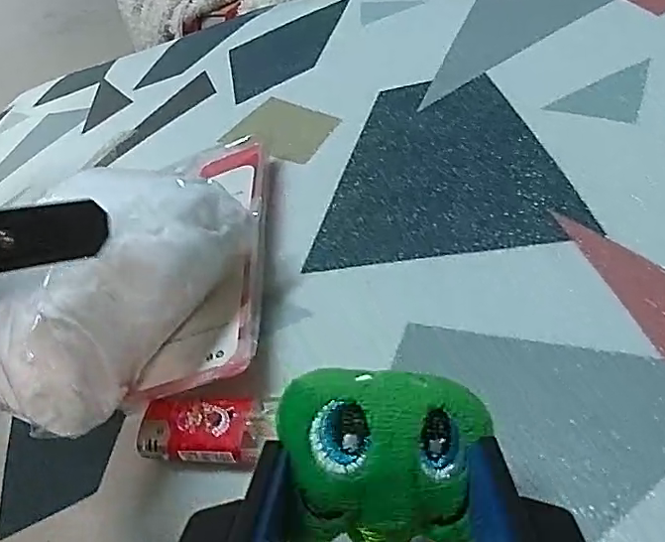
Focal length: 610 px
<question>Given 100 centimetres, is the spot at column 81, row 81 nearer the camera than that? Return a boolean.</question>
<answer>True</answer>
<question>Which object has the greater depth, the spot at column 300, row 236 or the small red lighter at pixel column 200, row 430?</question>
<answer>spot at column 300, row 236</answer>
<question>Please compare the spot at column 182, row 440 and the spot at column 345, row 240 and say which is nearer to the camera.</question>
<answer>spot at column 182, row 440</answer>
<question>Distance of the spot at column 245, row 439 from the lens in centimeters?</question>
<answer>18.8</answer>
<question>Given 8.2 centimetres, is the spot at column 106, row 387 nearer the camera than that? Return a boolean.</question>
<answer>False</answer>
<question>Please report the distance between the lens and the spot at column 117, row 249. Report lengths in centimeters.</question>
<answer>19.4</answer>
